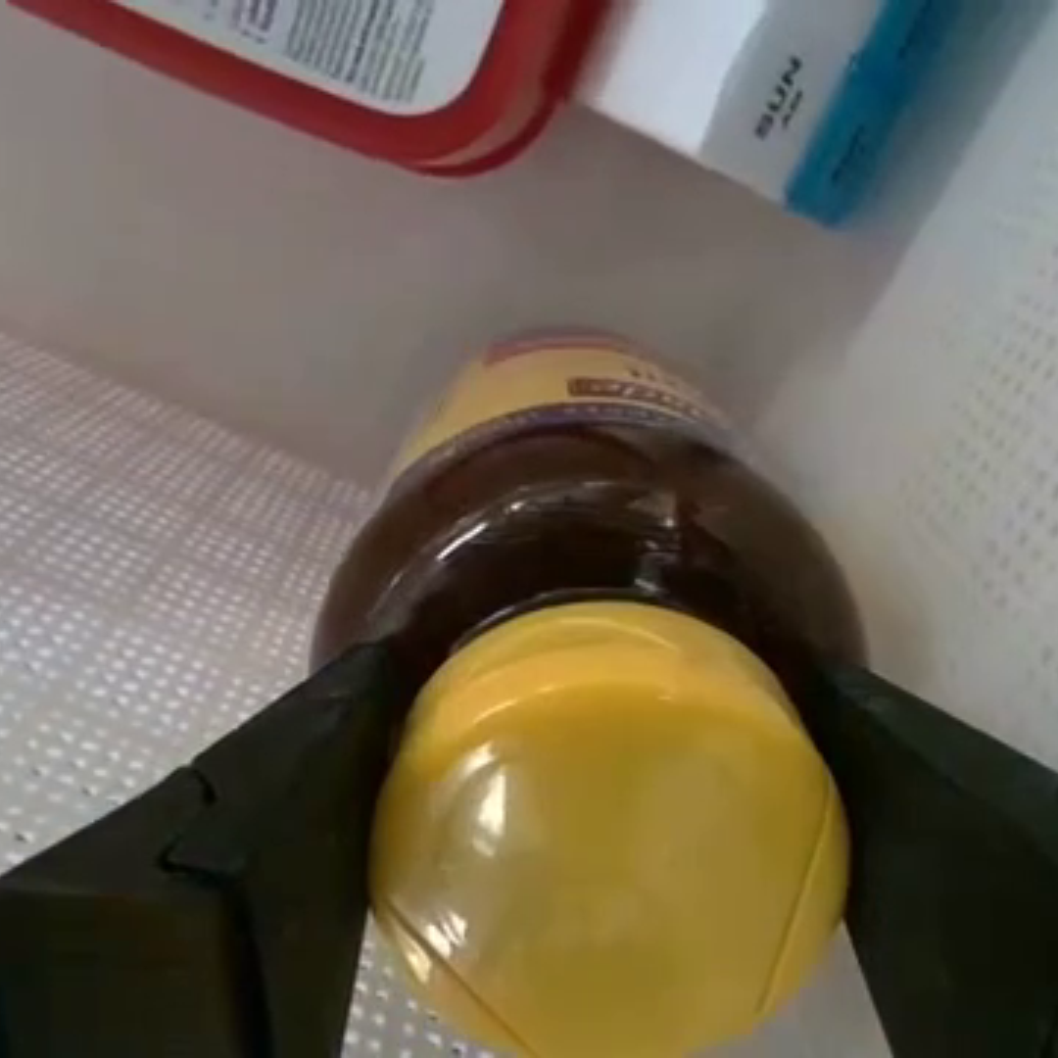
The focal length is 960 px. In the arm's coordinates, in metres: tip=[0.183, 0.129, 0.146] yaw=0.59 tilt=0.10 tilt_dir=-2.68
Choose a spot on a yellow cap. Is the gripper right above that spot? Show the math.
Yellow cap: at (589, 636)
Going straight down, the gripper lands at: (611, 702)
Error right in the picture ≈ -0.001 m
Error up in the picture ≈ 0.018 m
Picture right, in the arm's axes = (cos(yaw), sin(yaw)) = (cos(0.59), sin(0.59)) = (0.831, 0.556)
Picture up, in the arm's axes = (-sin(yaw), cos(yaw)) = (-0.556, 0.831)
Move = error right × picture right + error up × picture up = -0.001 × (0.831, 0.556) + 0.018 × (-0.556, 0.831) = (-0.011, 0.014) m
Goal = tip + move = (0.183, 0.129) + (-0.011, 0.014) = (0.172, 0.143) m
Distance to move = √((-0.011)² + 0.014²) = 0.018 m
Lined up (within 0.02 m)? 0.018 < 0.02, so yes
